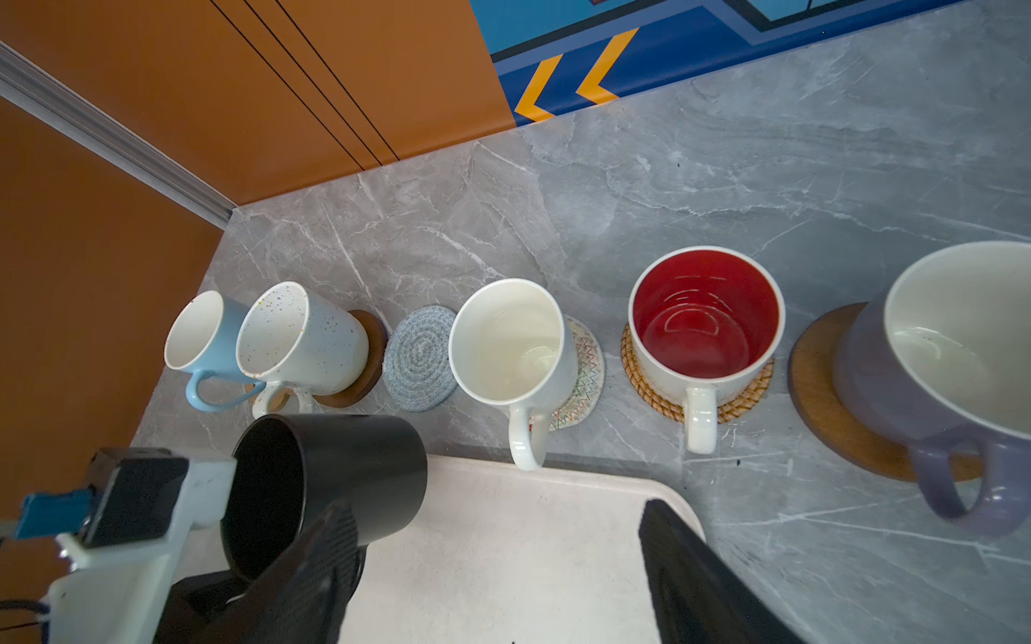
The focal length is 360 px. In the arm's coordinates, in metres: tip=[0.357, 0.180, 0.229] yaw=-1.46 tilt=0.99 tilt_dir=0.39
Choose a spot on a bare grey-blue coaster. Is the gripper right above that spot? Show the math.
Bare grey-blue coaster: pixel (419, 357)
Spot straight below the gripper: (609, 509)
Error right in the image ≈ -0.180 m
Error up in the image ≈ 0.136 m
Image right, in the arm's axes = (cos(yaw), sin(yaw)) = (cos(-1.46), sin(-1.46)) = (0.111, -0.994)
Image up, in the arm's axes = (-sin(yaw), cos(yaw)) = (0.994, 0.111)
Move = error right × image right + error up × image up = -0.180 × (0.111, -0.994) + 0.136 × (0.994, 0.111) = (0.115, 0.194) m
New position = tip + move = (0.357, 0.180) + (0.115, 0.194) = (0.472, 0.374) m
Distance to move = √(0.115² + 0.194²) = 0.226 m
Lined up (within 0.02 m)? 0.226 ≥ 0.02, so no
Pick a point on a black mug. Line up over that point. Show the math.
Black mug: pixel (345, 468)
Spot straight below the gripper: (609, 509)
Error right in the image ≈ -0.132 m
Error up in the image ≈ 0.021 m
Image right, in the arm's axes = (cos(yaw), sin(yaw)) = (cos(-1.46), sin(-1.46)) = (0.111, -0.994)
Image up, in the arm's axes = (-sin(yaw), cos(yaw)) = (0.994, 0.111)
Move = error right × image right + error up × image up = -0.132 × (0.111, -0.994) + 0.021 × (0.994, 0.111) = (0.006, 0.134) m
New position = tip + move = (0.357, 0.180) + (0.006, 0.134) = (0.363, 0.314) m
Distance to move = √(0.006² + 0.134²) = 0.134 m
Lined up before moving (within 0.02 m)? 0.134 ≥ 0.02, so no
